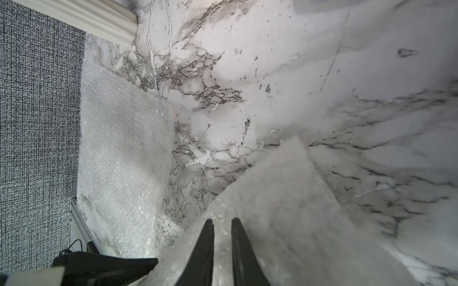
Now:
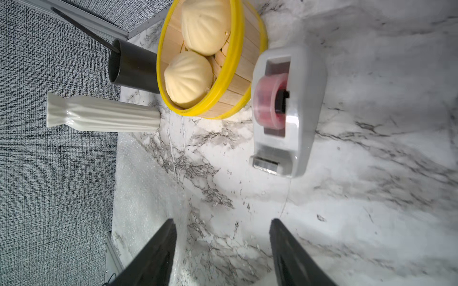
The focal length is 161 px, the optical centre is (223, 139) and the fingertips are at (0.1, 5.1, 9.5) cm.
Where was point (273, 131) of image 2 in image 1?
out of view
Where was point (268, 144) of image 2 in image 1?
out of view
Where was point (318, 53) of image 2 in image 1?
out of view
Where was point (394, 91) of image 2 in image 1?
out of view
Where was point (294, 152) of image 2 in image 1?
out of view
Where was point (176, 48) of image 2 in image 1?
out of view
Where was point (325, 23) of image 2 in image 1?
out of view
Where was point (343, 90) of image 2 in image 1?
out of view
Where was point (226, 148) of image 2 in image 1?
[235, 18]
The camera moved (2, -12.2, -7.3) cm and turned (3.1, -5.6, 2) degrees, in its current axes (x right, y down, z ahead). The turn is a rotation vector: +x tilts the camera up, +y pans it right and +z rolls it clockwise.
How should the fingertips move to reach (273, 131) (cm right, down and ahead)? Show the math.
Match in image 1: out of view, so can't triangulate
Estimated depth ≈ 15.6 cm
Right of the camera = (x - centre x) × depth / focal length = (273 - 223) × 15.6 / 161 = 4.8 cm
Down from the camera = (y - centre y) × depth / focal length = (131 - 139) × 15.6 / 161 = -0.8 cm
From the fingertips = (right, down, depth) - fingertips = (4.8, -0.8, 15.6) - (0.1, 5.1, 9.5) = (4.7, -5.9, 6.1) cm
Between the fingers? no
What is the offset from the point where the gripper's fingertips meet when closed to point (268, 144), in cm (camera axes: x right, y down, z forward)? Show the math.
Match in image 1: out of view, so can't triangulate
Estimated depth ≈ 16.3 cm
Right of the camera = (x - centre x) × depth / focal length = (268 - 223) × 16.3 / 161 = 4.6 cm
Down from the camera = (y - centre y) × depth / focal length = (144 - 139) × 16.3 / 161 = 0.5 cm
From the fingertips = (right, down, depth) - fingertips = (4.6, 0.5, 16.3) - (0.1, 5.1, 9.5) = (4.5, -4.6, 6.8) cm
Between the fingers? no
